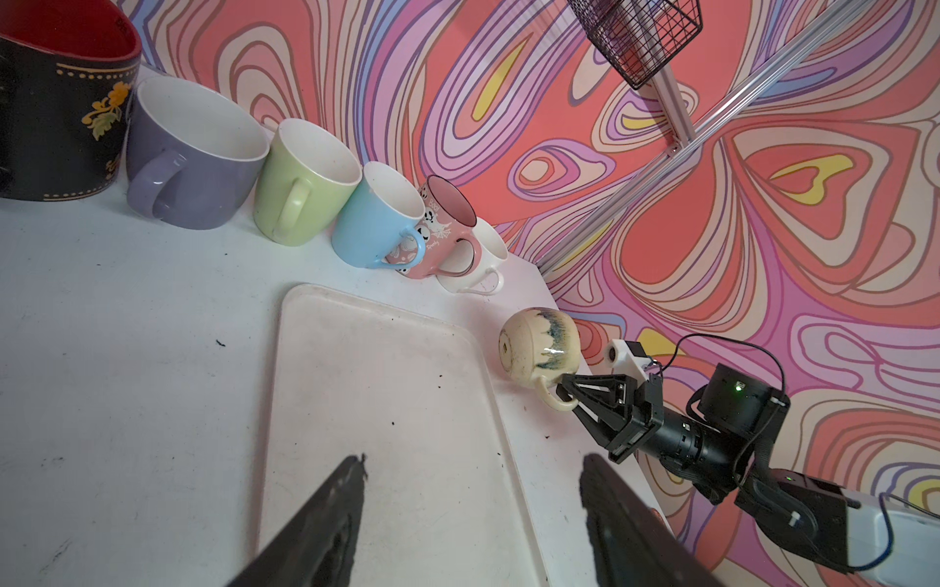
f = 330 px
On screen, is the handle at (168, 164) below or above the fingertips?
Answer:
above
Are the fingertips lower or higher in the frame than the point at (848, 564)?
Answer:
higher
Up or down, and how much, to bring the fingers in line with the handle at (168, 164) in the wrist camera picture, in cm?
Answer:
up by 5.7
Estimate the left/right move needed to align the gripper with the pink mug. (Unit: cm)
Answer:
left by 3.0
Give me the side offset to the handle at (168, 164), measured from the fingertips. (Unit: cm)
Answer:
left by 21.4
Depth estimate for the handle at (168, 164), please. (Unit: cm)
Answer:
23.3
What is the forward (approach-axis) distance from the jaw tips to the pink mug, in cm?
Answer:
35.0
